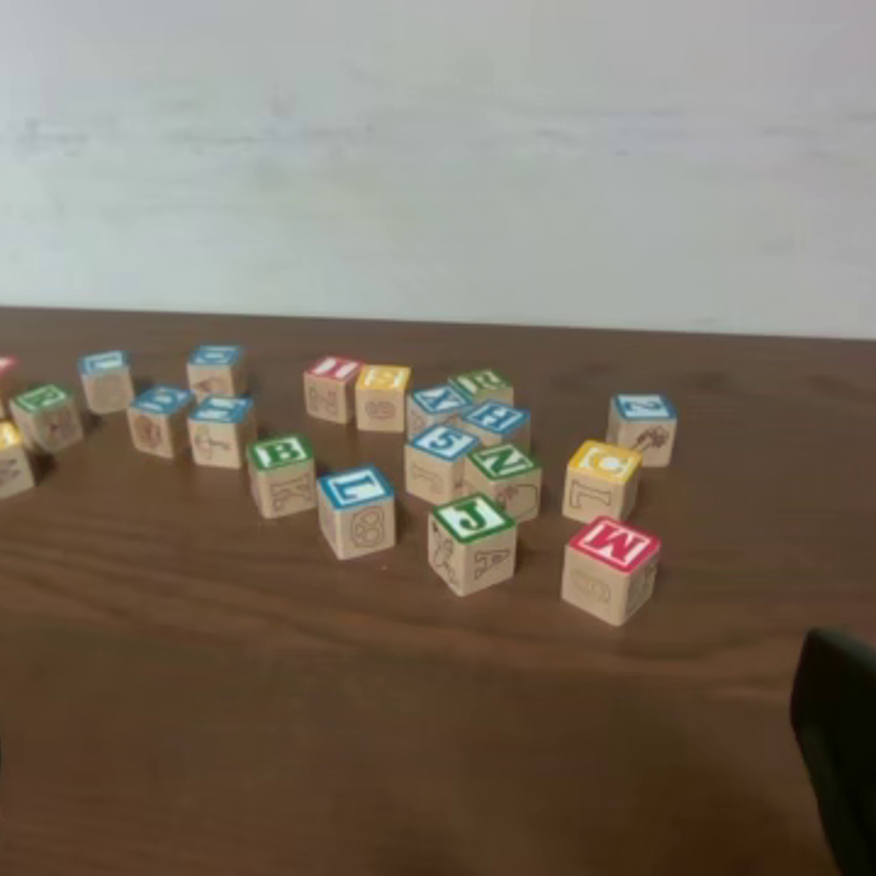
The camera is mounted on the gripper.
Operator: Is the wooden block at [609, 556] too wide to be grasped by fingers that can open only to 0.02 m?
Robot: yes
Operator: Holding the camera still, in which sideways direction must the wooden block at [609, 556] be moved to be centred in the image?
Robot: left
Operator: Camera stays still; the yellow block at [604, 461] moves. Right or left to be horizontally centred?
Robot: left
